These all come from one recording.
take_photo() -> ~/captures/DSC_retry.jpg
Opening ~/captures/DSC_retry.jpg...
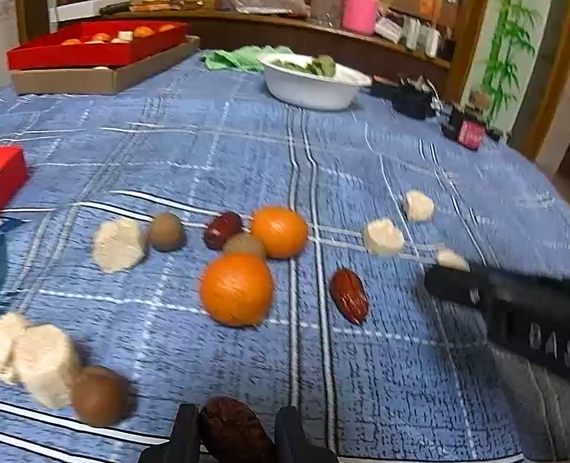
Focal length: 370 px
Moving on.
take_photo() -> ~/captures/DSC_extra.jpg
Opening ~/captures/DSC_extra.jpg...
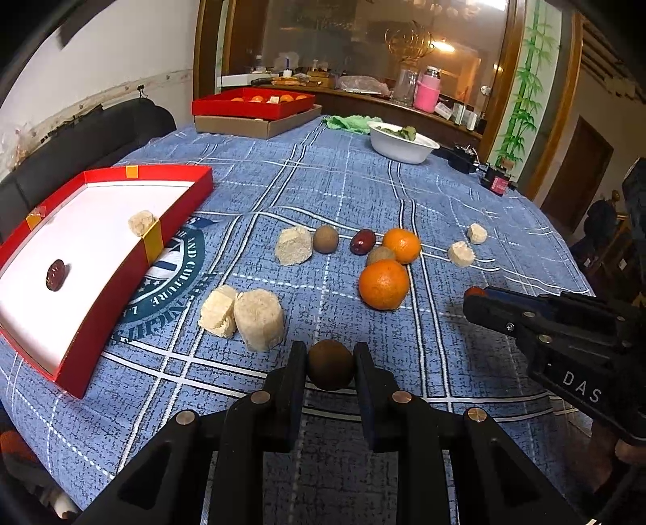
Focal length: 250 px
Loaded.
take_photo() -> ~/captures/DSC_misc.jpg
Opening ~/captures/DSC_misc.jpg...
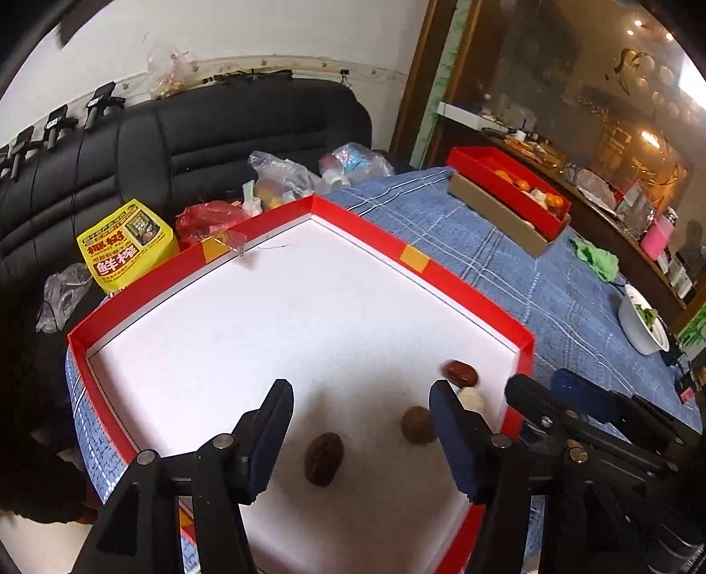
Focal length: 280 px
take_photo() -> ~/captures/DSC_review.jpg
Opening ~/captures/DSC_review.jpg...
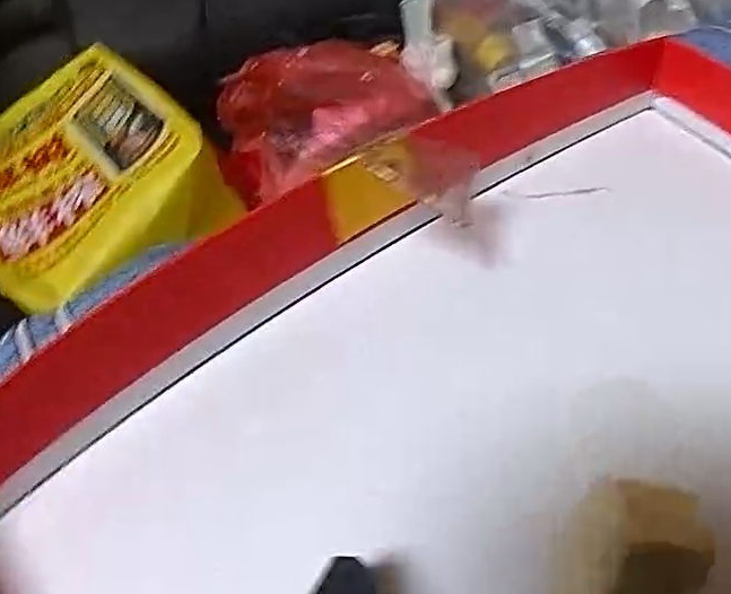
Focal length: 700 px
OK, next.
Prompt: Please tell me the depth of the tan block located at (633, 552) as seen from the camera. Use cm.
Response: 10.7 cm

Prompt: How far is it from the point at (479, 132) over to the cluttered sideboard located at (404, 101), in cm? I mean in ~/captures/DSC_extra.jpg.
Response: 29.5 cm

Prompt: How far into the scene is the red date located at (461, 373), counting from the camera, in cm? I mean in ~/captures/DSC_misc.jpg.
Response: 18.2 cm

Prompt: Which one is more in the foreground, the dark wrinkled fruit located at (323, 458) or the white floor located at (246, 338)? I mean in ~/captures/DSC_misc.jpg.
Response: the dark wrinkled fruit

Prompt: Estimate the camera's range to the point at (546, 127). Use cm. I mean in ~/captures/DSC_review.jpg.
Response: 19.5 cm

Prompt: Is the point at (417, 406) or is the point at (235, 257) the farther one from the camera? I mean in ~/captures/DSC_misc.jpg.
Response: the point at (235, 257)

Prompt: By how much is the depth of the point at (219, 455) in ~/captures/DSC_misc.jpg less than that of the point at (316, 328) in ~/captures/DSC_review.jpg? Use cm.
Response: 10.1 cm

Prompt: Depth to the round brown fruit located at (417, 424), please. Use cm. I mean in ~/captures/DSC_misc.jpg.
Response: 15.4 cm

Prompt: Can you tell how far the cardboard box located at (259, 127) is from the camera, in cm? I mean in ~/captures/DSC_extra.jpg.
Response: 39.2 cm

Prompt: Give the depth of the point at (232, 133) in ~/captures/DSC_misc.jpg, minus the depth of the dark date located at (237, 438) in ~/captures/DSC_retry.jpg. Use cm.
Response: 72.2 cm

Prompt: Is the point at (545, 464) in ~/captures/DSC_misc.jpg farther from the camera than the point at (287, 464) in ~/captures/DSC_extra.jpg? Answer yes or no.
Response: no

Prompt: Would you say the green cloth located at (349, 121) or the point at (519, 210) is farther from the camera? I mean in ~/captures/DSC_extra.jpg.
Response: the green cloth located at (349, 121)

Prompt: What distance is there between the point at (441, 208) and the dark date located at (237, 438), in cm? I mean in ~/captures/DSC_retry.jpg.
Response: 27.5 cm

